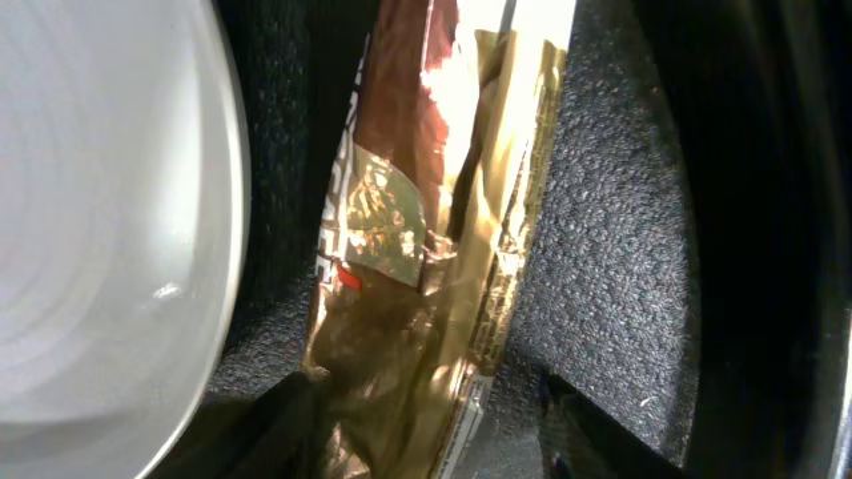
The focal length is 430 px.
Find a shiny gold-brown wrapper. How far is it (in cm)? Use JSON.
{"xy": [439, 173], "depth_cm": 7.0}
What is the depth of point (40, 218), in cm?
10.2
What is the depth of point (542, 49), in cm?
6.8
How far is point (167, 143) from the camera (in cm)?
9.3
